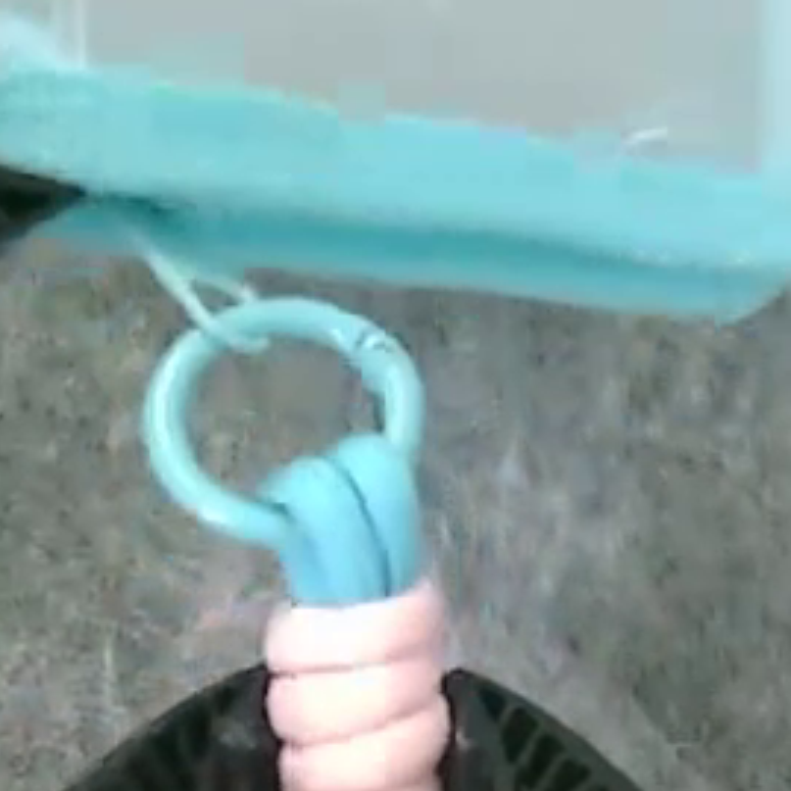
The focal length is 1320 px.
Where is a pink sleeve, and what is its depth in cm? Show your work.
Position in the image: (360, 783)
Opposite edges: (284, 789), (440, 784)
Apparent size = √((440 − 284)² + (789 − 784)²) = 156 px
True size ≈ 1.5 cm
Distance from the camera = focal length × true size / apparent size = 1320 × 1.5 / 156 = 12.7 cm
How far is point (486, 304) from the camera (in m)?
0.197
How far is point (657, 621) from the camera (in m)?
0.200
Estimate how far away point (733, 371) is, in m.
0.200
